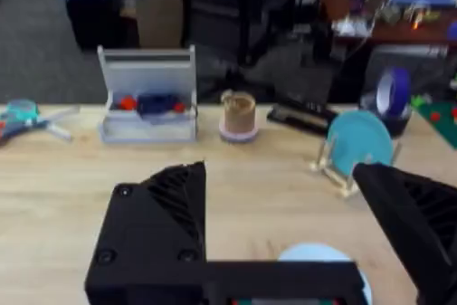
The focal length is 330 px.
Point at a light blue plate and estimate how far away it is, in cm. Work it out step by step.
Pixel: (357, 128)
Edge pixels: (333, 147), (387, 133)
Size in pixels = √((387 − 333)² + (147 − 133)²) = 56 px
Physical size ≈ 9.0 cm
Depth = focal length × physical size ÷ size in pixels = 330 × 9.0 ÷ 56 = 53.0 cm
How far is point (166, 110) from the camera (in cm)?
64.1
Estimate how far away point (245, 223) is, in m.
0.48
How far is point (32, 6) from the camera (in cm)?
444.0
